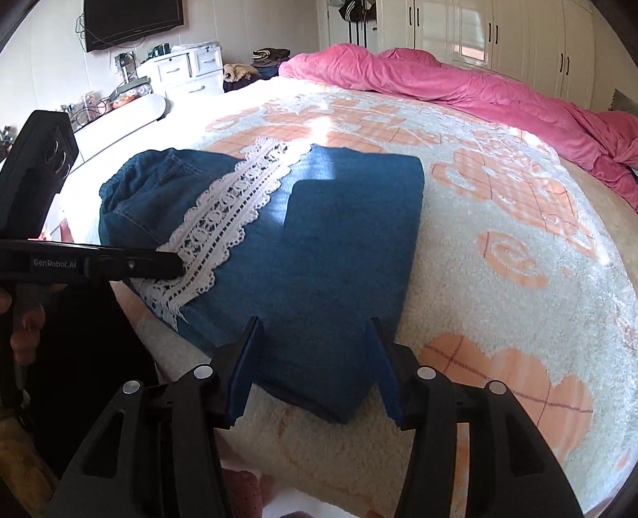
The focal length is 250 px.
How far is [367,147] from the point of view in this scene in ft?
1.033

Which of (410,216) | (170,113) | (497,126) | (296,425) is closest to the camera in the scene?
(296,425)

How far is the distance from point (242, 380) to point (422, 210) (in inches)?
7.70

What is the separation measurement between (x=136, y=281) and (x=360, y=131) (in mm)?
366

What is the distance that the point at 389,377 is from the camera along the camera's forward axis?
0.078 meters

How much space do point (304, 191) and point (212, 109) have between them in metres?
0.611

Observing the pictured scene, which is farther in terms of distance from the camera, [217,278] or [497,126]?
[497,126]

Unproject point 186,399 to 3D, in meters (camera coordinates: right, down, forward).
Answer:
(-0.040, 0.042, 0.060)

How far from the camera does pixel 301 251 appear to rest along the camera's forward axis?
0.156 meters

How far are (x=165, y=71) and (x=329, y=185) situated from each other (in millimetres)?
1653

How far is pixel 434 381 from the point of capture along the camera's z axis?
0.069 metres

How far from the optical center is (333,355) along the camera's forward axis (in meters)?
0.114

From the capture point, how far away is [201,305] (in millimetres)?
137

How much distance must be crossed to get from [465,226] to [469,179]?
0.110m

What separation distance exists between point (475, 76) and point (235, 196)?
0.841 m

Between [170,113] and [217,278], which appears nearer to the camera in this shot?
[217,278]

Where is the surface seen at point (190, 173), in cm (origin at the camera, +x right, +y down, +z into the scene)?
(-14.3, -9.5, 24.5)

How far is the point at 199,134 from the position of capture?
414 mm

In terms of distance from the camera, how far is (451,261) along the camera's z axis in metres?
0.162

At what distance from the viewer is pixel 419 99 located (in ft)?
2.108

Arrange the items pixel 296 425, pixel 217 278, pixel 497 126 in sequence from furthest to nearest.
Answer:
pixel 497 126 > pixel 217 278 > pixel 296 425

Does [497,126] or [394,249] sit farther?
[497,126]

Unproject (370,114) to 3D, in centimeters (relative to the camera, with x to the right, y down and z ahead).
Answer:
(10.6, -29.4, 44.8)
